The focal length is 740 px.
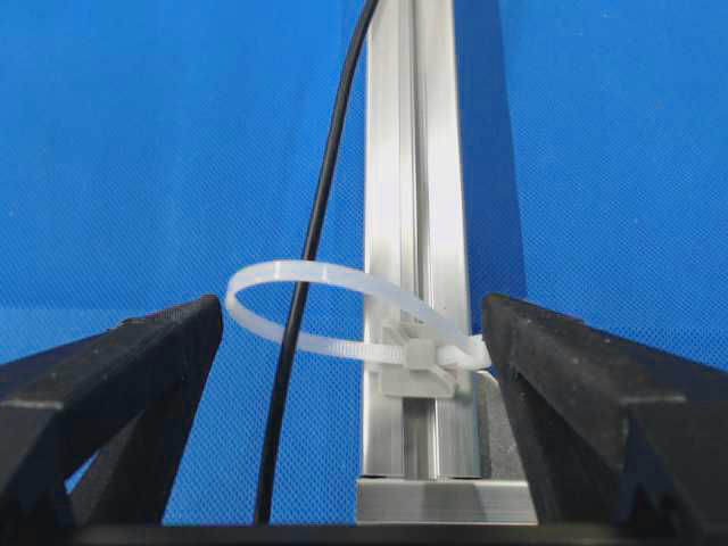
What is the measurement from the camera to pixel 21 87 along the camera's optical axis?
10.99 inches

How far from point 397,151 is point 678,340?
0.342 ft

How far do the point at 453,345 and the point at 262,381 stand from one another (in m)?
0.069

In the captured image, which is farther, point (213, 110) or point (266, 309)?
point (213, 110)

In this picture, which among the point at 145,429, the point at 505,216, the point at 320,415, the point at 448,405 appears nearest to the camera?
the point at 145,429

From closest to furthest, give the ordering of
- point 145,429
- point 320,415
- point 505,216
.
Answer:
1. point 145,429
2. point 320,415
3. point 505,216

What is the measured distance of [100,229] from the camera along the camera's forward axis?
0.817 feet

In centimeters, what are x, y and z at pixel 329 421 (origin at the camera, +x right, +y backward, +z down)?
(-0.9, -21.7, 4.1)

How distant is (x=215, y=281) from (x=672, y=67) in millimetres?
188

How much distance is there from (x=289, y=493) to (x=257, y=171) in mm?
112

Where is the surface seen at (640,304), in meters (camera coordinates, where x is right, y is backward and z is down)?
(0.089, -0.233, 0.007)

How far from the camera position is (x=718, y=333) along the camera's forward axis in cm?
22.8

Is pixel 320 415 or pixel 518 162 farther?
pixel 518 162

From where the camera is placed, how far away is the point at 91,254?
0.802ft

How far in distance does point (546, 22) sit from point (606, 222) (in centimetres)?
9.4

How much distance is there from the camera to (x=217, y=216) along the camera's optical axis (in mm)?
251

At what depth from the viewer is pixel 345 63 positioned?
0.894 feet

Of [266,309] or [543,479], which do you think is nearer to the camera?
[543,479]

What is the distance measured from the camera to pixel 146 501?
12.1cm

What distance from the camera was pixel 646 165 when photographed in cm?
25.8

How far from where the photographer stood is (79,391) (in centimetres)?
8.8

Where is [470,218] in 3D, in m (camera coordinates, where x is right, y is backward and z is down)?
(0.037, -0.249, -0.022)

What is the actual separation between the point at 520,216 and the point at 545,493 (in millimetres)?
140
